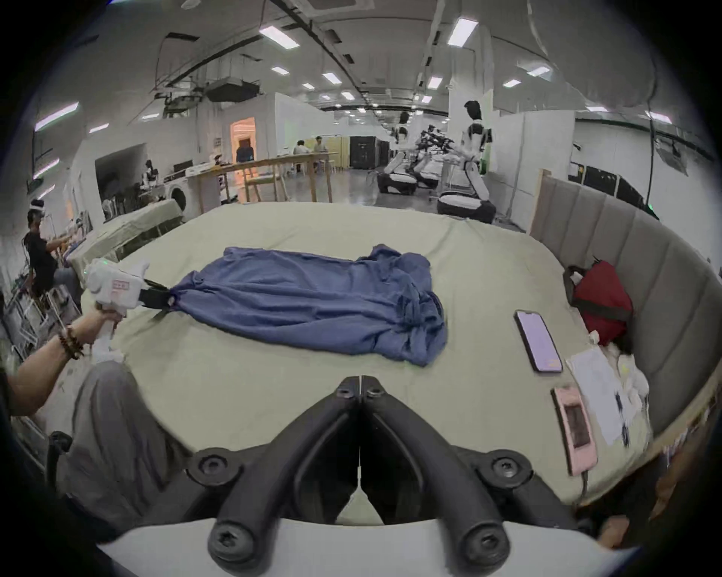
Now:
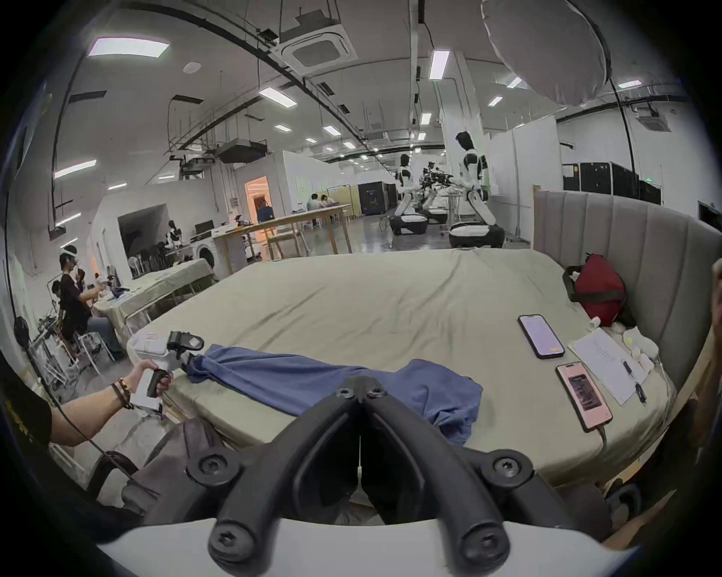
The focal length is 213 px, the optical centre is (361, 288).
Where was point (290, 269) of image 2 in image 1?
[263, 213]
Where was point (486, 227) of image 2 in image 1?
[478, 201]
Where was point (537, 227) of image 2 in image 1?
[538, 213]
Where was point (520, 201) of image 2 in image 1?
[518, 184]
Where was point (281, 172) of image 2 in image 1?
[270, 115]
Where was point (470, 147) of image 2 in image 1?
[478, 117]
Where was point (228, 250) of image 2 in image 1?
[202, 191]
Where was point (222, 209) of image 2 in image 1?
[204, 150]
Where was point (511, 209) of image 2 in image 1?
[506, 190]
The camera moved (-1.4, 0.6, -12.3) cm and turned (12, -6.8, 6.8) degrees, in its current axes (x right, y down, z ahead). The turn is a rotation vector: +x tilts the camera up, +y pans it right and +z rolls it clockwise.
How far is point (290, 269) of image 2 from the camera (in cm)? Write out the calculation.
In image 1: (263, 213)
Lens distortion: too large to triangulate
Depth by eye: about 120.1 cm
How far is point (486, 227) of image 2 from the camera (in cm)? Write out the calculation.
In image 1: (478, 201)
Lens distortion: too large to triangulate
Depth by eye: about 222.9 cm
